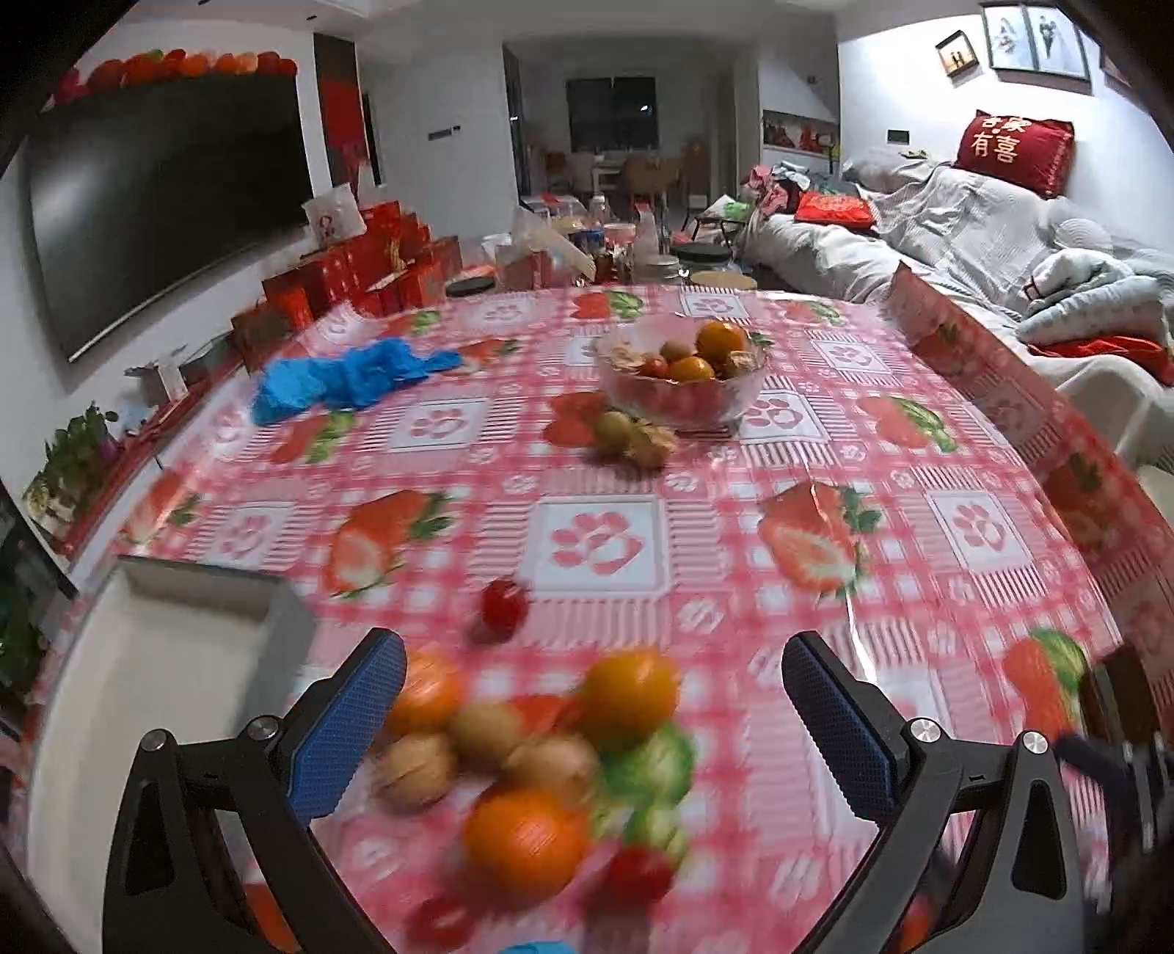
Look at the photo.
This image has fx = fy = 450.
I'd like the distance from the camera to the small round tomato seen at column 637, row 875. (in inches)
around 4.3 in
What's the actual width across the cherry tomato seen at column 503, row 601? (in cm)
around 2.2 cm
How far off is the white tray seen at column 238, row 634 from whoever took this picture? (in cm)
around 19.3 cm
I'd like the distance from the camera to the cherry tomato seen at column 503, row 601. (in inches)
around 7.6 in
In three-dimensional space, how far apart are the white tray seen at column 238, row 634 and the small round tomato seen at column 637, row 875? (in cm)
around 23.7 cm
